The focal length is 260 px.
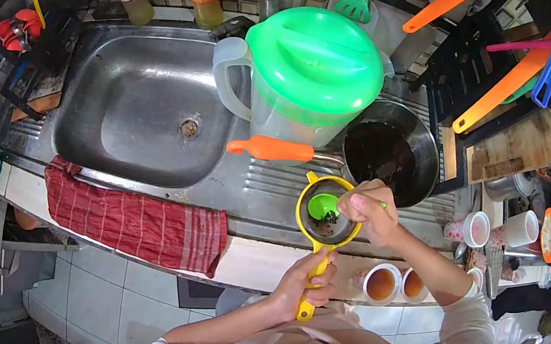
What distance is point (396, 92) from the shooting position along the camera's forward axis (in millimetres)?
577

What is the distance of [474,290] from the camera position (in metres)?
0.281

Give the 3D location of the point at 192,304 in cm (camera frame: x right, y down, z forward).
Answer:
(-41.3, 66.5, 115.1)

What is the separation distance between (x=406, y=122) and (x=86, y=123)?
775mm

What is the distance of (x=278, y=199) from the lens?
0.483 m

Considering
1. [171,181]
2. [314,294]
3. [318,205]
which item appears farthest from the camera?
[171,181]

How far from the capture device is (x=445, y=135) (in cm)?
44.2

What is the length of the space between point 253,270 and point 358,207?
0.838 ft

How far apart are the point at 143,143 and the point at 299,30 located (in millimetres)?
497

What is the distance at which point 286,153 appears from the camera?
32.6cm

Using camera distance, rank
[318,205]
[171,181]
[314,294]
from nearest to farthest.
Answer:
[314,294], [318,205], [171,181]

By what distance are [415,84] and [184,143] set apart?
1.994 feet

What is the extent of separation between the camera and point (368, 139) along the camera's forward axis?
647 mm

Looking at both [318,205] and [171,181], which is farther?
[171,181]

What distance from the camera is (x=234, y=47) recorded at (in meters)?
0.262

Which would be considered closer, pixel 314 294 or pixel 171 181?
pixel 314 294

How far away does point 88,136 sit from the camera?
0.559 metres

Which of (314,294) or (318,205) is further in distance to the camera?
(318,205)

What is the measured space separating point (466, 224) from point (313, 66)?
1.388 feet

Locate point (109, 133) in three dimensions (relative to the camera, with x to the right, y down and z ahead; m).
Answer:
(-0.440, -0.101, 0.589)

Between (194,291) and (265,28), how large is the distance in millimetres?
1283

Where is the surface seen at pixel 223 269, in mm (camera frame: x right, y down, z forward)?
(-89, 170, 429)

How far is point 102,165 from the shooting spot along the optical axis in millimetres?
551
